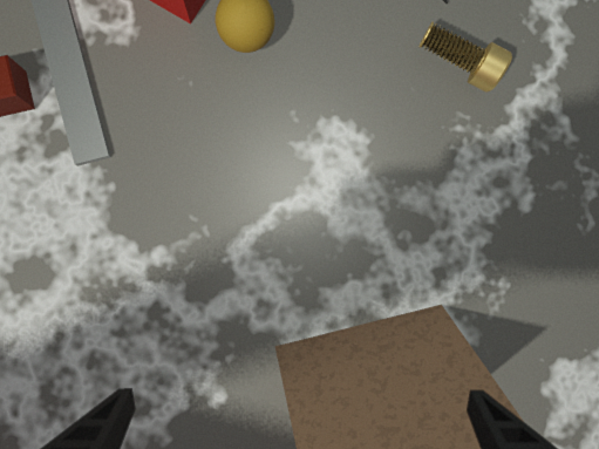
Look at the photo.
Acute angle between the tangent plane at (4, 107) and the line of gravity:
0 deg
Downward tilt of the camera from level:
82 deg
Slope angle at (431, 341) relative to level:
54 deg
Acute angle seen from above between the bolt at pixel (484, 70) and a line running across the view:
27 deg
